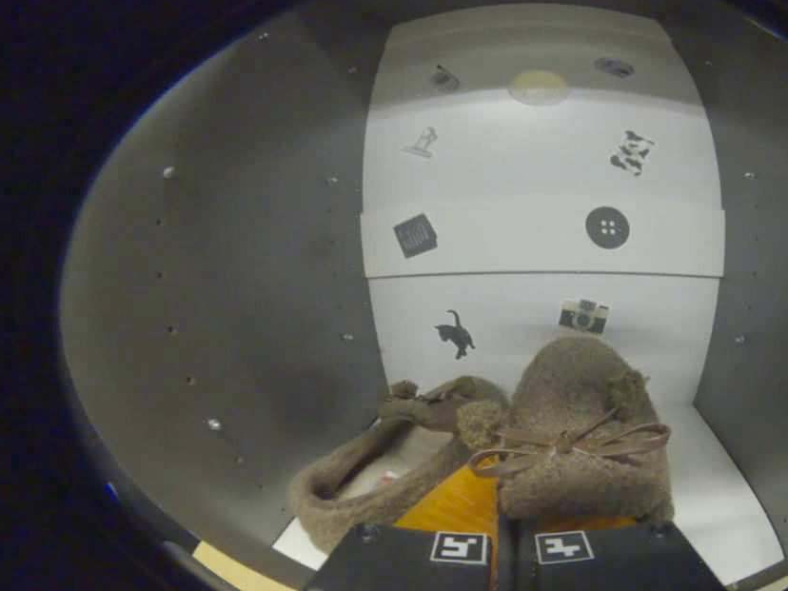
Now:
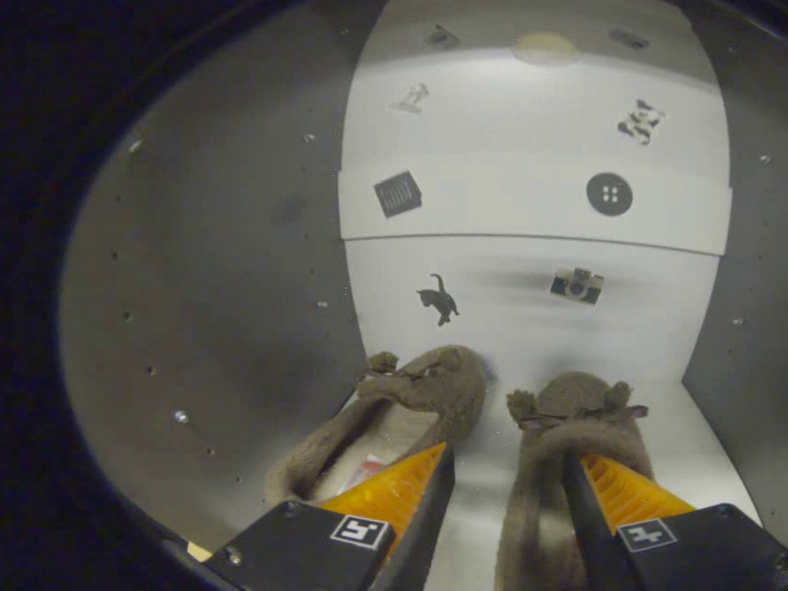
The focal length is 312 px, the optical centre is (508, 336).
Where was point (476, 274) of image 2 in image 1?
[489, 310]
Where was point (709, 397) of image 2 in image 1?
[719, 416]
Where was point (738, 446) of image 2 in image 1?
[749, 460]
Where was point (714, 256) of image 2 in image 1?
[713, 278]
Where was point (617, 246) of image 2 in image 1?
[618, 277]
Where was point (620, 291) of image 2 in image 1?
[625, 320]
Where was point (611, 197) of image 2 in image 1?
[609, 230]
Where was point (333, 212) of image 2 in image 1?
[357, 252]
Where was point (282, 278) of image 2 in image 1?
[311, 310]
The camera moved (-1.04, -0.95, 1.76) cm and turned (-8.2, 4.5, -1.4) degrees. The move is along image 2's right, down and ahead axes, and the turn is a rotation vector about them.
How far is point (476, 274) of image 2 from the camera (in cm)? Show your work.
Match in image 1: (489, 310)
Lens distortion: too large to triangulate
Estimated depth ≈ 25.2 cm
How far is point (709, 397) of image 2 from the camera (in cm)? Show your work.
Match in image 1: (719, 416)
Lens distortion: too large to triangulate
Estimated depth ≈ 24.3 cm
